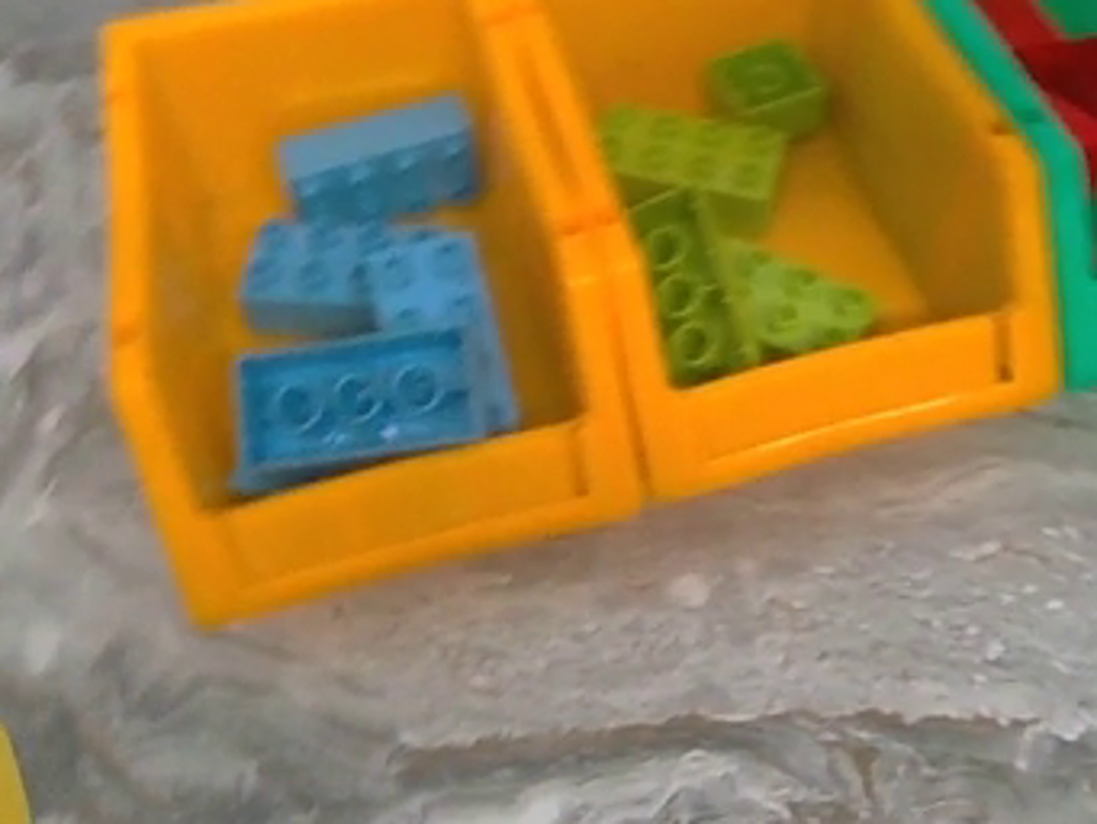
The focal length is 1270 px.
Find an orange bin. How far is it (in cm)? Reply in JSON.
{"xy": [912, 201], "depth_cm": 39.4}
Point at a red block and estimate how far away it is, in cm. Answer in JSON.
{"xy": [1027, 24], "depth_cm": 43.9}
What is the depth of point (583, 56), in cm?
42.9
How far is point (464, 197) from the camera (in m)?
0.430
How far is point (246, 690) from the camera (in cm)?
33.3
